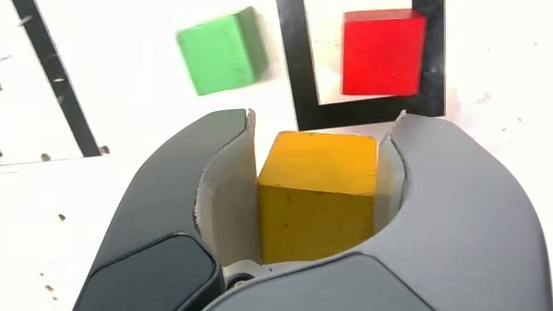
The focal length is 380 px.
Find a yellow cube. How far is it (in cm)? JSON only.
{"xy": [331, 204], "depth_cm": 11.4}
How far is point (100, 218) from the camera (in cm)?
35.8
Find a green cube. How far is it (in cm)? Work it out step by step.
Position in the image: (222, 49)
Opposite edges: (187, 67), (260, 41)
Size in the image = sqrt((260 - 187)^2 + (67 - 41)^2) = 77 px
Physical size ≈ 4.8 cm
Depth = focal length * physical size / size in the image = 380 * 4.8 / 77 = 23.7 cm
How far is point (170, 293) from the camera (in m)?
0.065
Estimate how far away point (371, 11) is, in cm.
22.3
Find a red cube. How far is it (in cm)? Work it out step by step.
Position in the image: (383, 40)
Opposite edges: (342, 50), (421, 53)
Size in the image = sqrt((421 - 342)^2 + (53 - 50)^2) = 79 px
Physical size ≈ 4.0 cm
Depth = focal length * physical size / size in the image = 380 * 4.0 / 79 = 19.2 cm
